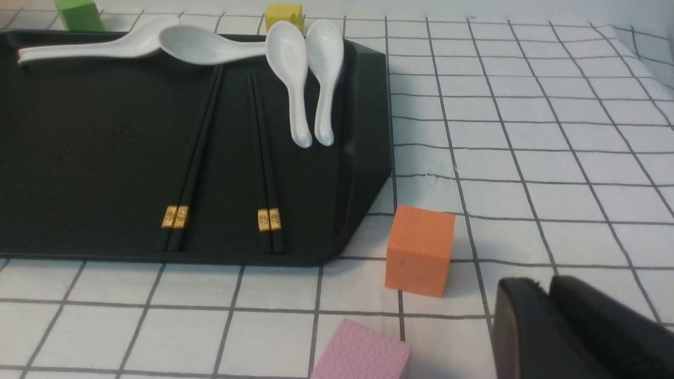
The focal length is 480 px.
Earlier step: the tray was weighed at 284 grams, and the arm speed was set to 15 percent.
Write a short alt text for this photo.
White spoons and black chopsticks in a black tray, with colored blocks around it
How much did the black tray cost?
The photo doesn't show what the tray cost, so I can't tell.
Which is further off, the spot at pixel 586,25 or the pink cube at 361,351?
The spot at pixel 586,25 sits farther back.
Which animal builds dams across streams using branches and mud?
The beaver
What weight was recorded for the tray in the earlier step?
The tray's recorded weight was 284 grams.
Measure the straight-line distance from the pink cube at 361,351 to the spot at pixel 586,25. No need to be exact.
That's roughly 18 inches.
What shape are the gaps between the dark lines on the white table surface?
They are four-sided, like the squares of a grid seen at an angle.
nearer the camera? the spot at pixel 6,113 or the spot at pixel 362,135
Should be the spot at pixel 362,135.
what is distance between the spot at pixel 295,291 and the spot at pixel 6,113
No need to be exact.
approx 12 inches
